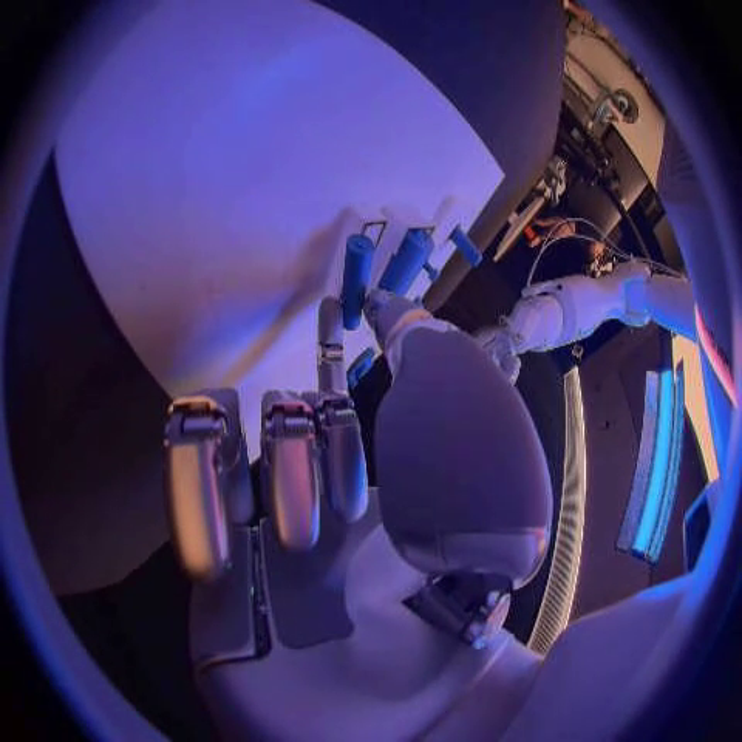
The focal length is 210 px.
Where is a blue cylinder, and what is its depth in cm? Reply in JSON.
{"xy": [416, 248], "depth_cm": 12.6}
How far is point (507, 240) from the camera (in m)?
1.213
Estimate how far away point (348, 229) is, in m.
0.111
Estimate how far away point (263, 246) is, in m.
0.081
